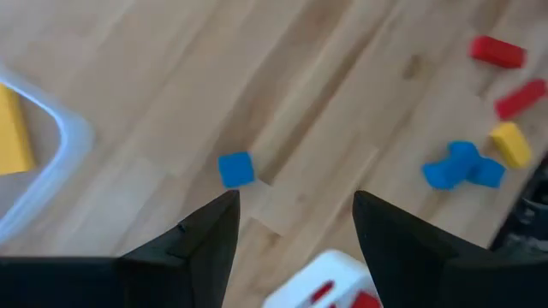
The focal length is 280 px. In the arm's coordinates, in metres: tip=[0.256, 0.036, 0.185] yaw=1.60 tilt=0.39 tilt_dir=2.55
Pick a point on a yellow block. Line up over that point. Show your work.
Yellow block: at (13, 140)
Spot straight below the gripper: (246, 169)
Offset right in the picture ≈ -0.203 m
Offset up in the picture ≈ 0.030 m
Picture right, in the arm's axes = (cos(yaw), sin(yaw)) = (cos(1.60), sin(1.60)) = (-0.029, 1.000)
Picture up, in the arm's axes = (-sin(yaw), cos(yaw)) = (-1.000, -0.029)
Move = offset right × picture right + offset up × picture up = -0.203 × (-0.029, 1.000) + 0.030 × (-1.000, -0.029) = (-0.024, -0.204) m
Target = tip + move = (0.256, 0.036) + (-0.024, -0.204) = (0.232, -0.168) m
Length of the move = √((-0.024)² + (-0.204)²) = 0.205 m
Lined up before the move (within 0.02 m)? 0.205 ≥ 0.02, so no
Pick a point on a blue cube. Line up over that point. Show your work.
Blue cube: at (235, 168)
Spot straight below the gripper: (246, 169)
Offset right in the picture ≈ -0.011 m
Offset up in the picture ≈ 0.001 m
Picture right, in the arm's axes = (cos(yaw), sin(yaw)) = (cos(1.60), sin(1.60)) = (-0.029, 1.000)
Picture up, in the arm's axes = (-sin(yaw), cos(yaw)) = (-1.000, -0.029)
Move = offset right × picture right + offset up × picture up = -0.011 × (-0.029, 1.000) + 0.001 × (-1.000, -0.029) = (-0.001, -0.011) m
Target = tip + move = (0.256, 0.036) + (-0.001, -0.011) = (0.255, 0.025) m
Length of the move = √((-0.001)² + (-0.011)²) = 0.011 m
Lined up before the move (within 0.02 m)? 0.011 < 0.02, so yes
